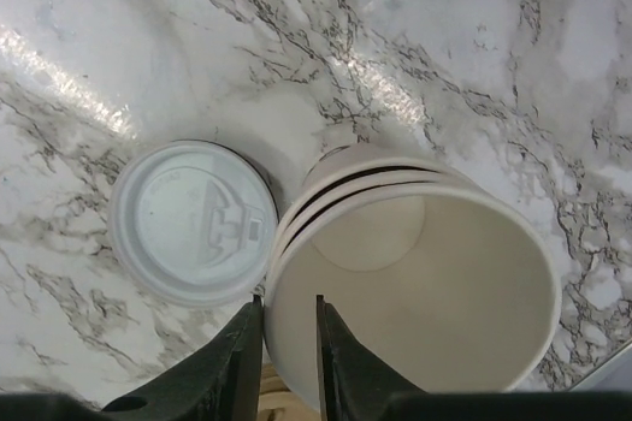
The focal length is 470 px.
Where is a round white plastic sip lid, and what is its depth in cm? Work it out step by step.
Position in the image: (193, 217)
Endpoints: (172, 301), (210, 143)
Apparent size = sqrt((210 - 172)^2 + (301 - 143)^2) = 163 px
True size ≈ 9.3 cm
Depth = focal length * true size / apparent size = 470 * 9.3 / 163 = 26.8 cm
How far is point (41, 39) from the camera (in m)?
0.245
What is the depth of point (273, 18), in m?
0.242
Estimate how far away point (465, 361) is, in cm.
17.4
